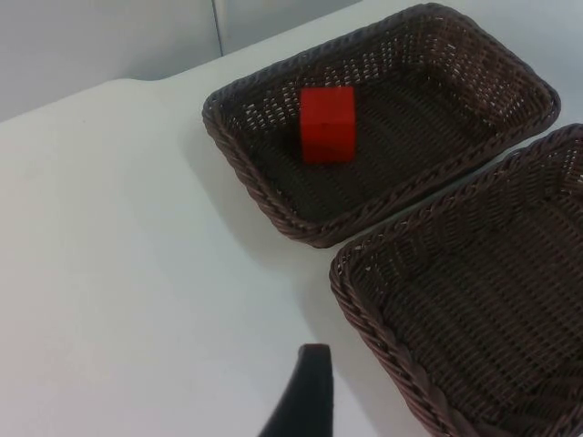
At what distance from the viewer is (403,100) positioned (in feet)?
1.900

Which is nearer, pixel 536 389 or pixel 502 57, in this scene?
pixel 536 389

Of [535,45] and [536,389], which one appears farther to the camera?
[535,45]

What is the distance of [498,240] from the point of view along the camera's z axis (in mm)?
490

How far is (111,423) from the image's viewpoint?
425mm

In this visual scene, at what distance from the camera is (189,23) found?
62.8cm

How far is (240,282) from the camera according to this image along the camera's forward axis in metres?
0.488

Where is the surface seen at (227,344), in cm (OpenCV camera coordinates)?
(-5.6, 9.5, 45.8)

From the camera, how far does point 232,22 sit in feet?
2.154

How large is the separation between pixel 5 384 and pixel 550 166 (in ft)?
1.595

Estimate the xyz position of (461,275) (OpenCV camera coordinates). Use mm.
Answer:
(140, 39, 473)

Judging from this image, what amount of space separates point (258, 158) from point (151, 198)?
0.359 ft

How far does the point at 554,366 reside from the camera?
16.92 inches

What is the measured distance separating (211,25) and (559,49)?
1.303 ft

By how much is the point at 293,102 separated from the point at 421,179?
165 mm

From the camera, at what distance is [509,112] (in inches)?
21.28

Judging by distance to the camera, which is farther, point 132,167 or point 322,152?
point 132,167

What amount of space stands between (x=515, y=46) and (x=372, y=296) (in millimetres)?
378

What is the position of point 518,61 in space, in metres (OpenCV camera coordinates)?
(0.212, -0.159, 0.534)

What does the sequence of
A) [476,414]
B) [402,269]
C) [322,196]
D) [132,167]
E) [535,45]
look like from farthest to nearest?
[535,45] > [132,167] > [322,196] > [402,269] > [476,414]

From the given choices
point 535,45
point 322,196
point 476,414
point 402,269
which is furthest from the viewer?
point 535,45

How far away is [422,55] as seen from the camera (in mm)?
593

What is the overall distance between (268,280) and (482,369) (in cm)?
18.7
